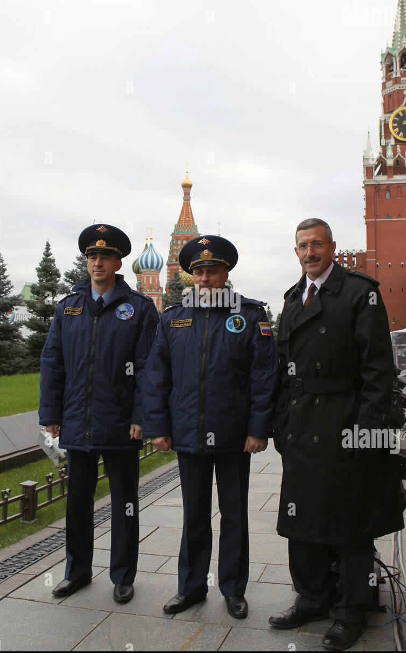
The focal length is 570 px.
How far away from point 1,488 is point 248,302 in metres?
3.82

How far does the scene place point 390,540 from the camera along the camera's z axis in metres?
4.39

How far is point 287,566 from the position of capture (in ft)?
12.8

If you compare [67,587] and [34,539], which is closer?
[67,587]

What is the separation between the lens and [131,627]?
301 centimetres

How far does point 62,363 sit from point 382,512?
2.12m

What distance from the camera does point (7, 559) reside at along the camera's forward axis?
4102 millimetres

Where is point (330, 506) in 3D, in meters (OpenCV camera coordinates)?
(0.65, 0.91, 2.87)

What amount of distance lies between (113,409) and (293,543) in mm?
1308

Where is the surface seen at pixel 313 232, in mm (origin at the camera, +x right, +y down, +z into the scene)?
(599, -511, 3074)

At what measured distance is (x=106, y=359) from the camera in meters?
3.52

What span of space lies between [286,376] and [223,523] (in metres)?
0.96

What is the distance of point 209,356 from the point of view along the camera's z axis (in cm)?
328

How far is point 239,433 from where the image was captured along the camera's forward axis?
3.23m

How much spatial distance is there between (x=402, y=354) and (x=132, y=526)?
1560 cm

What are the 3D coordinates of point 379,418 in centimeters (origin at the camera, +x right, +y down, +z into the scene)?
(86, 45, 275)

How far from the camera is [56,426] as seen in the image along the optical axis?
363 centimetres

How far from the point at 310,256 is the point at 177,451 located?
135 centimetres

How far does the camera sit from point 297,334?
10.2 ft

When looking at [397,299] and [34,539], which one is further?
[397,299]

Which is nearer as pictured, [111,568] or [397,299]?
[111,568]
